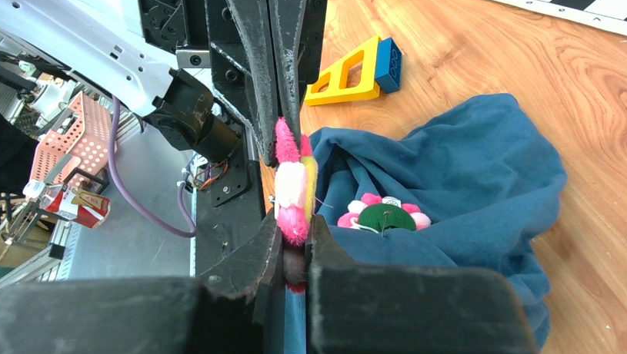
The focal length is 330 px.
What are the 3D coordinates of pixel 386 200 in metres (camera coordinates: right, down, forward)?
(0.058, 0.019, 0.263)

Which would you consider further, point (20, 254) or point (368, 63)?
point (20, 254)

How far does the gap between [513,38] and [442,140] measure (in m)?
0.155

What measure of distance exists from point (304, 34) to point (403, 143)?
17.7 centimetres

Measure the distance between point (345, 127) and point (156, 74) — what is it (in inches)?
9.65

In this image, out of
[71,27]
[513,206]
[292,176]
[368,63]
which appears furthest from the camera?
[368,63]

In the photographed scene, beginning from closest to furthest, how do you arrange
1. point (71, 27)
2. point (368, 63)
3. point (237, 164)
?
1. point (71, 27)
2. point (368, 63)
3. point (237, 164)

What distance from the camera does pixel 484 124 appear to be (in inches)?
11.52

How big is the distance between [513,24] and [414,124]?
157mm

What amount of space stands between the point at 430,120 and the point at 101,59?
1.221 feet

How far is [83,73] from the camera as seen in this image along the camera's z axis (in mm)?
370

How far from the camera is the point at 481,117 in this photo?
296 millimetres

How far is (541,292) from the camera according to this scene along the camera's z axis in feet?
0.630

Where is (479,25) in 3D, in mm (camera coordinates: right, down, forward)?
(200, -182, 394)

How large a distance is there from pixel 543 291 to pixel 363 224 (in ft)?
0.375

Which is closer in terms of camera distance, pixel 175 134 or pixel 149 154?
pixel 175 134

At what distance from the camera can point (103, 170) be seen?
769 mm

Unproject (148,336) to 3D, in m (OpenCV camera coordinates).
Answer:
(-0.015, 0.015, 0.030)

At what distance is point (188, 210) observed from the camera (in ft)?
1.721

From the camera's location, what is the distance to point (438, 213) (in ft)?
0.884

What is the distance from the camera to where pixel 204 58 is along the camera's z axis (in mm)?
178

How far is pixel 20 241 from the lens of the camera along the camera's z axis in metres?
2.222

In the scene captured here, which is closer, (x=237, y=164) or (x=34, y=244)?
(x=237, y=164)
